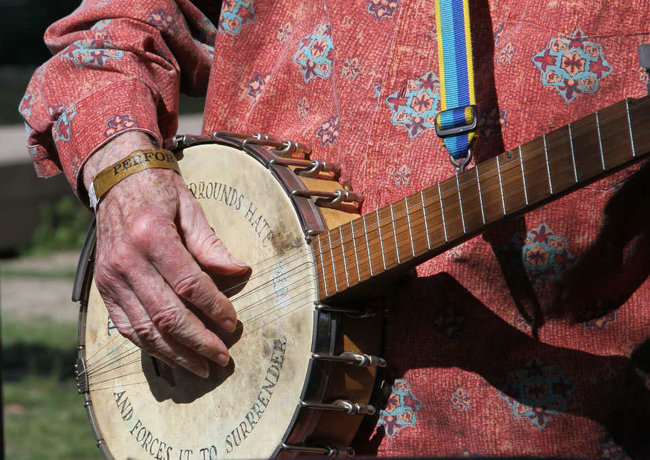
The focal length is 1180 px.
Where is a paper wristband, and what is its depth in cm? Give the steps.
Location: (128, 170)
Endpoints: (88, 190), (170, 151)
Apparent size = √((170 − 88)² + (190 − 151)²) = 91 px
Physical size ≈ 8.4 cm
Distance = focal length × physical size ÷ apparent size = 1180 × 8.4 ÷ 91 = 108.9 cm
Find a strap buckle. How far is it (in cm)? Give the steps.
Location: (456, 127)
Endpoints: (436, 129), (477, 114)
Apparent size = √((477 − 436)² + (129 − 114)²) = 44 px
Physical size ≈ 3.6 cm
Distance = focal length × physical size ÷ apparent size = 1180 × 3.6 ÷ 44 = 96.5 cm
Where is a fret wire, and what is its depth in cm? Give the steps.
Location: (356, 250)
Endpoints: (351, 220), (360, 281)
Apparent size = √((360 − 351)² + (281 − 220)²) = 62 px
Physical size ≈ 5.3 cm
Distance = focal length × physical size ÷ apparent size = 1180 × 5.3 ÷ 62 = 100.9 cm
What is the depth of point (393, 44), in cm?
104.0
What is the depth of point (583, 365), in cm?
97.8
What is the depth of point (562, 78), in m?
0.97
